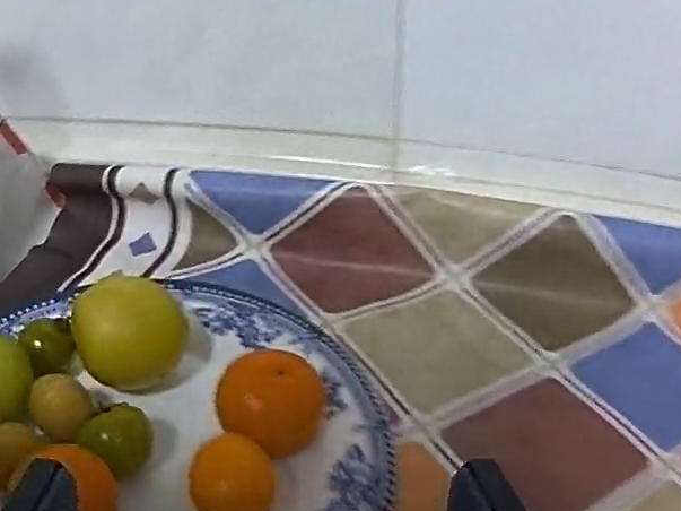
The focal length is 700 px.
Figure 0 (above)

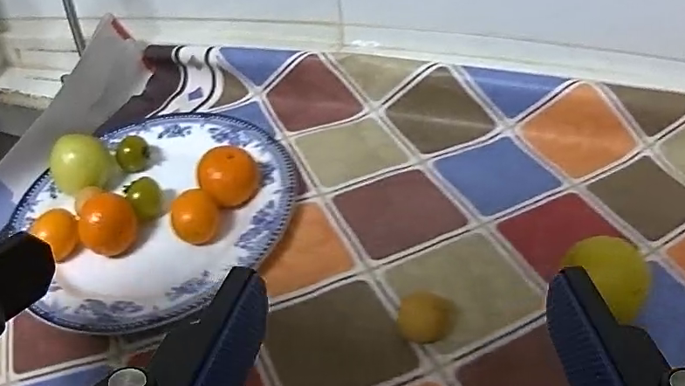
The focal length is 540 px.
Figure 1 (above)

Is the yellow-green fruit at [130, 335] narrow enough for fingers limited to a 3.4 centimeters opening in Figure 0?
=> No
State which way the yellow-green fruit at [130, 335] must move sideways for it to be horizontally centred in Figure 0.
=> right
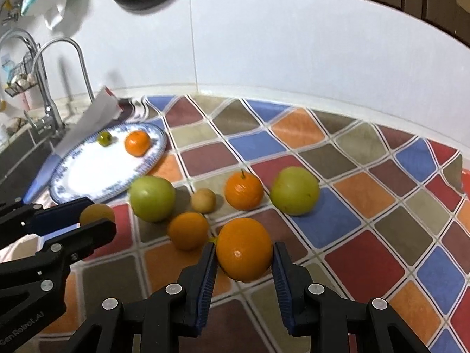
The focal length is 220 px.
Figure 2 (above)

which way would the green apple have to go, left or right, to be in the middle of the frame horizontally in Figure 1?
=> right
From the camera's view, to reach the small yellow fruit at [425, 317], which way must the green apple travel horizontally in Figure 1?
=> right
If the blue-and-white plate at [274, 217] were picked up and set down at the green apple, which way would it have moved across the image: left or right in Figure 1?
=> left
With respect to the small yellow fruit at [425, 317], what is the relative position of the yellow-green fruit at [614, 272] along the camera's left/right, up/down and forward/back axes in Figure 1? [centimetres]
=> right 9, then up 2, then back 1
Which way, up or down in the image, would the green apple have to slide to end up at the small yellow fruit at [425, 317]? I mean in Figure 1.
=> down
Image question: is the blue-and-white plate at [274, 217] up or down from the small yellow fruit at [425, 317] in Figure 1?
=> up
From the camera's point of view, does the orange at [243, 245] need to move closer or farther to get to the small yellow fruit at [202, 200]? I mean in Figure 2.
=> farther
